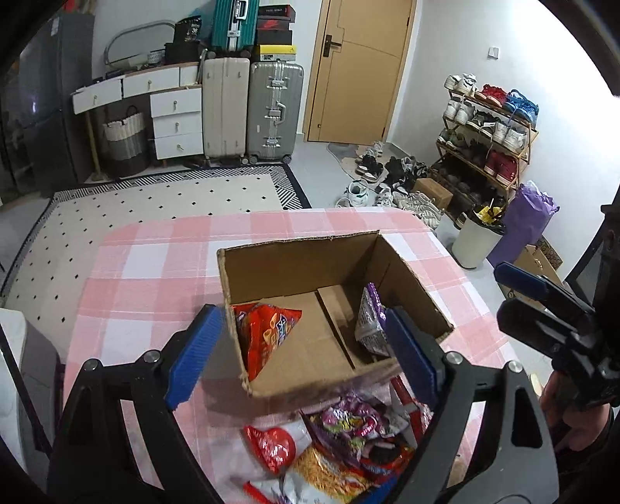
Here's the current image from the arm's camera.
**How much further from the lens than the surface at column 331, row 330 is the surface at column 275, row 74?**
Approximately 4.1ft.

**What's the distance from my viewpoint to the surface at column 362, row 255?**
Approximately 1.2ft.

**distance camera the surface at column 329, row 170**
I'd say 7.2ft.

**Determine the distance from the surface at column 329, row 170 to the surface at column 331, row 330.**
Around 6.7ft.

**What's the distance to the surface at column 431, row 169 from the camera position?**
Around 7.0ft.

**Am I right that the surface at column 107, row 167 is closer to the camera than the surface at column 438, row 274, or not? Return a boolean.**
false

